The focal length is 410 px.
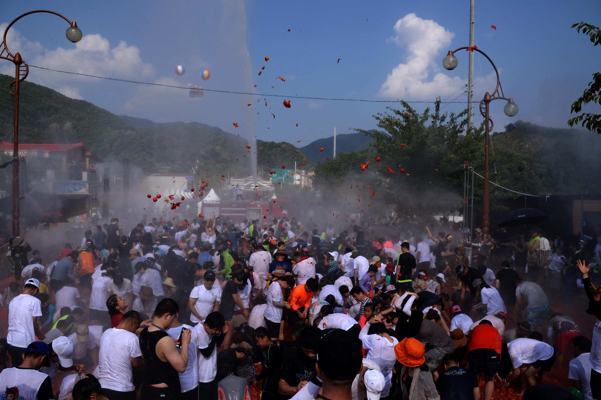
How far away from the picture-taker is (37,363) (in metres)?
3.93

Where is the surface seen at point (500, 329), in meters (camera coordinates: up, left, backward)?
(-1.94, -3.00, -6.15)

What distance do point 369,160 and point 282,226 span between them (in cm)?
985

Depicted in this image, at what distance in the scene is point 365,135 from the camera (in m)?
22.2

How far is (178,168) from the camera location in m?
76.8

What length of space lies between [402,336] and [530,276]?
9.57 metres

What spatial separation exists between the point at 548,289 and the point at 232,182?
37.2 meters

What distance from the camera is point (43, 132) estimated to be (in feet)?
175

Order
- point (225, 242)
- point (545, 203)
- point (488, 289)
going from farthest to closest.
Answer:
point (545, 203)
point (225, 242)
point (488, 289)

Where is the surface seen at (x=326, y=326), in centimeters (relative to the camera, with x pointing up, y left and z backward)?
(-154, -32, -501)

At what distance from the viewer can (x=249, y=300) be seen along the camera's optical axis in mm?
7840

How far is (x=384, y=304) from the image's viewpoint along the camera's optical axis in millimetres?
6500

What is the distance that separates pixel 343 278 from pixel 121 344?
4.57 meters

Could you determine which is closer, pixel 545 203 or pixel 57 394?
pixel 57 394

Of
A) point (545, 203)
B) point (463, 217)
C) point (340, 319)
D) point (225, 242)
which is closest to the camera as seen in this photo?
point (340, 319)

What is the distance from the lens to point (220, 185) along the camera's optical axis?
58.2m

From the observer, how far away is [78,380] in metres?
3.77

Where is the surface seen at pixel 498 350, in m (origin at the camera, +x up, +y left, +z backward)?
(-1.80, -2.37, -4.92)

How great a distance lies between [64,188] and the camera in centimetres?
3148

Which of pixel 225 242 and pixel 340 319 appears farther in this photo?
pixel 225 242

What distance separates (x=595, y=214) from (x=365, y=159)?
20925mm

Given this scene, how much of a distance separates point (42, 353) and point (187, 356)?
59.0 inches

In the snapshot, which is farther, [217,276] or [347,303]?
[217,276]
